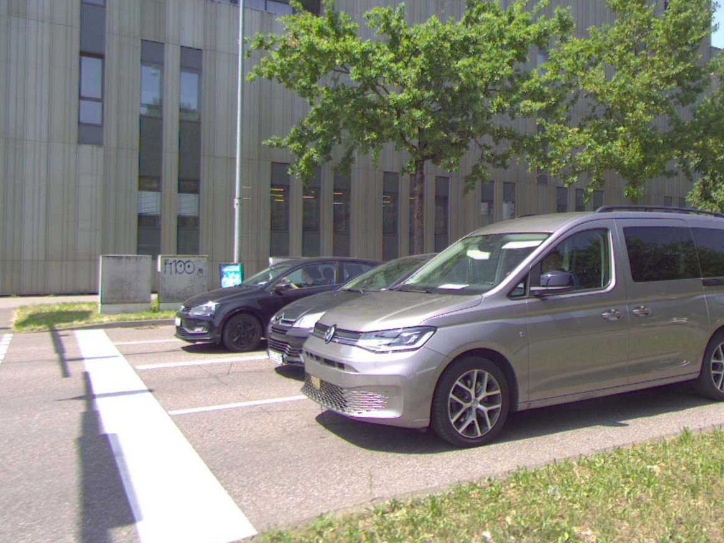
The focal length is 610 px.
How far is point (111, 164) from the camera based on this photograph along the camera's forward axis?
21.4m

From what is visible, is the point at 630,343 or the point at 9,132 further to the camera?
the point at 9,132

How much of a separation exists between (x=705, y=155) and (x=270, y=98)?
19835 mm

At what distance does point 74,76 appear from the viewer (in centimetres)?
2094

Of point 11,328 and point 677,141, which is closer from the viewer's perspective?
point 11,328

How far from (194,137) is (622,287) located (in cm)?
1989

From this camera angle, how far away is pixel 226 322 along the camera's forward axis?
9.60 meters

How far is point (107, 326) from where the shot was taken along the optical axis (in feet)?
44.2

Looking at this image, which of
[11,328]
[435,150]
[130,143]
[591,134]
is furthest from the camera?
[591,134]

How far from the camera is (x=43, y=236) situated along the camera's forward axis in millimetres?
20661

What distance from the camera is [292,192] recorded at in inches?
954

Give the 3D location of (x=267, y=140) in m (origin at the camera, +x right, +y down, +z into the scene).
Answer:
(-2.93, -3.95, 19.33)

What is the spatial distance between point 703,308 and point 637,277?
35.3 inches

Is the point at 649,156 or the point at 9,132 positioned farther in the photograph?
the point at 649,156

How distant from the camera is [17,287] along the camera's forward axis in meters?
20.4

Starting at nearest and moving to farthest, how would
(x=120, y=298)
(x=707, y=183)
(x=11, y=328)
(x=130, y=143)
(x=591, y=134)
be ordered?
(x=11, y=328) → (x=120, y=298) → (x=130, y=143) → (x=591, y=134) → (x=707, y=183)

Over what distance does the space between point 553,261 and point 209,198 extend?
742 inches

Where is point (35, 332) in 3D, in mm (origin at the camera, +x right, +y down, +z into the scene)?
(-6181, 1097, 12314)

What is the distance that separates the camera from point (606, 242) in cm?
521

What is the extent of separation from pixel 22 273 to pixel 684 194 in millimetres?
29439

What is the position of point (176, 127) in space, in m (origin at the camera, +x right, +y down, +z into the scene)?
(-6.59, -5.00, 22.34)

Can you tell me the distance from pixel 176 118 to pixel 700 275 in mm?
20027

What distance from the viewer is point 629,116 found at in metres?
20.8
